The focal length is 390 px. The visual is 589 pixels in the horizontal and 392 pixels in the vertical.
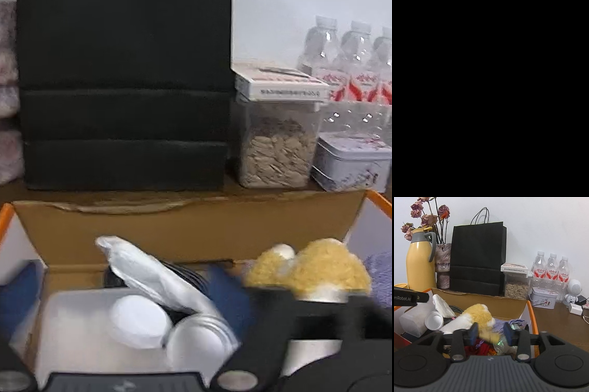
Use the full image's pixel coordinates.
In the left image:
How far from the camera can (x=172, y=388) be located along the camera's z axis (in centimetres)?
6.0

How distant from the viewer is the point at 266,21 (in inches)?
20.51

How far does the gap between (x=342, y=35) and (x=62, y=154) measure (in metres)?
0.456

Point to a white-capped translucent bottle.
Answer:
(138, 321)

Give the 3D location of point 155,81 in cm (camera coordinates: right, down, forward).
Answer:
(-4.5, -13.2, 43.0)

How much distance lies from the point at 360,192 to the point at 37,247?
30.0cm

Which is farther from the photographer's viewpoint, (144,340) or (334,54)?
(334,54)

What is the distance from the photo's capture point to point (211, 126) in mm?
457

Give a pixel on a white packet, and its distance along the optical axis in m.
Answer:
[150, 269], 0.208 m

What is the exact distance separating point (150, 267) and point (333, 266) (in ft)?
0.349

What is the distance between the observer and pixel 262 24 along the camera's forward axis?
0.522 meters

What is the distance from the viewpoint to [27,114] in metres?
0.426

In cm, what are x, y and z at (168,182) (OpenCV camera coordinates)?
(-3.5, -1.7, 48.0)

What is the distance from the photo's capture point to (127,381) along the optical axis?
61 millimetres

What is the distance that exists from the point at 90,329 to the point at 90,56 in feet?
1.082

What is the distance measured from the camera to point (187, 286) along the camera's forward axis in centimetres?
20.6

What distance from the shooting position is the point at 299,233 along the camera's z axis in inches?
13.84

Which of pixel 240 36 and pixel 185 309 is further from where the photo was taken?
pixel 240 36

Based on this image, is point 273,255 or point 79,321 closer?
point 79,321
